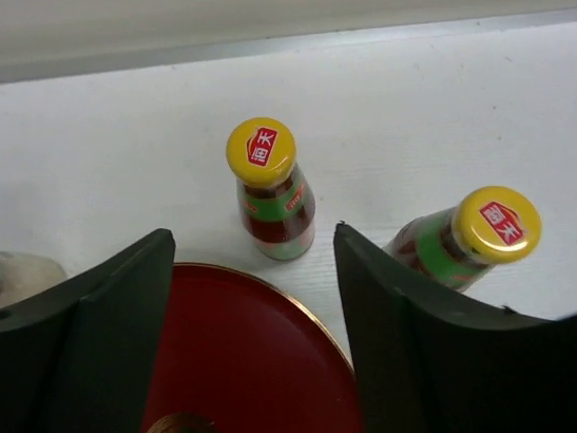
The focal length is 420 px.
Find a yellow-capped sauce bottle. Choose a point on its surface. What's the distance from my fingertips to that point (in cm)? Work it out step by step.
Where the fingertips would meet: pixel (252, 237), depth ≈ 14.9 cm
Yellow-capped sauce bottle: pixel (277, 206), depth ≈ 22.9 cm
Forward = object depth - fingertip depth = 22.9 - 14.9 = 8.0 cm
Right of the fingertips ≈ 1.1 cm
Down from the fingertips ≈ -0.7 cm
Total distance = √(forward² + right² + down²) = √(8.0² + 1.1² + (-0.7)²) = 8.1 cm
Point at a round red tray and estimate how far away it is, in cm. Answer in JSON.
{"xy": [247, 361], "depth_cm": 33.7}
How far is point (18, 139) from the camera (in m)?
0.43
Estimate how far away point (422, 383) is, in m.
0.07
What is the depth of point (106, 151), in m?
0.41
